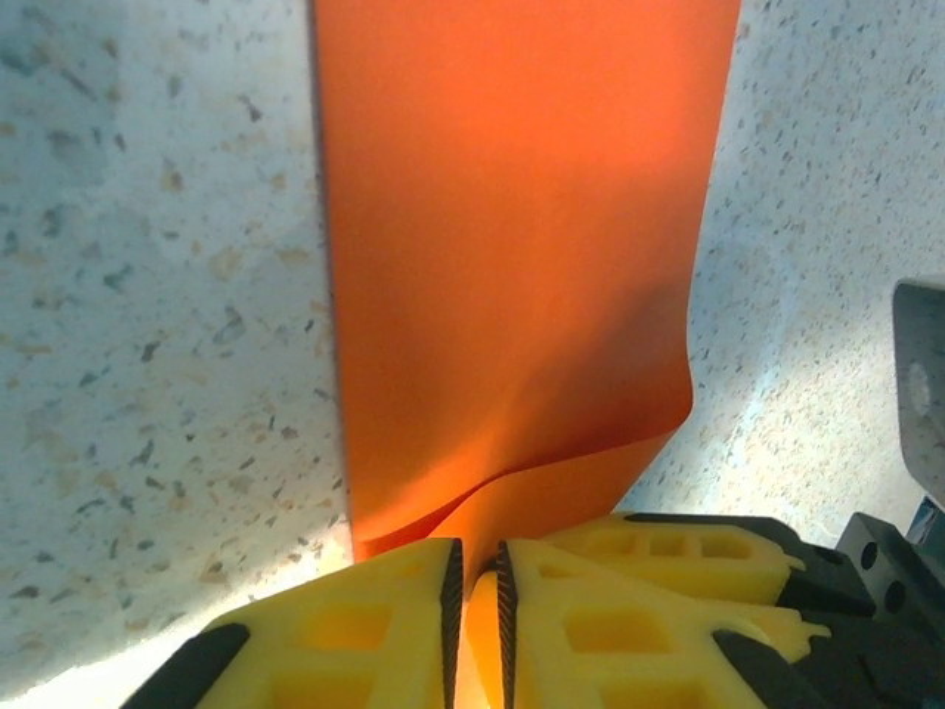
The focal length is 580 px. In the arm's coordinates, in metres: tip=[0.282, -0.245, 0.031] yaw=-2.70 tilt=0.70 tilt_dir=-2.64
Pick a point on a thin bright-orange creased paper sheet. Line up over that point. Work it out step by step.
Thin bright-orange creased paper sheet: at (517, 148)
Where the gripper would land: (409, 501)
Gap right in the picture ≈ 0.025 m
Gap up in the picture ≈ 0.061 m
Picture right, in the arm's axes = (cos(yaw), sin(yaw)) = (cos(-2.70), sin(-2.70)) = (-0.904, -0.427)
Picture up, in the arm's axes = (-sin(yaw), cos(yaw)) = (0.427, -0.904)
Move = gap right × picture right + gap up × picture up = 0.025 × (-0.904, -0.427) + 0.061 × (0.427, -0.904) = (0.003, -0.066) m
Goal = tip + move = (0.282, -0.245) + (0.003, -0.066) = (0.285, -0.311) m
Length of the move = √(0.003² + (-0.066)²) = 0.066 m
Lined up before moving (within 0.02 m)? 0.066 ≥ 0.02, so no
